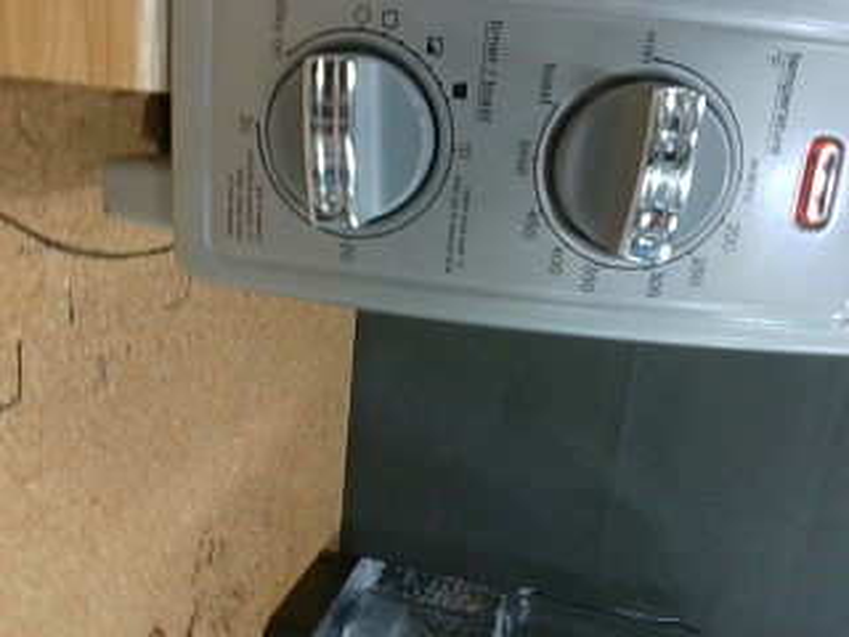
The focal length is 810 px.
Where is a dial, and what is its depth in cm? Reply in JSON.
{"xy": [640, 163], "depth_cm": 15.1}
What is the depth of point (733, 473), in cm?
52.9
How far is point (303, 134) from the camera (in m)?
0.174
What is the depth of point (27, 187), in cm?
24.5
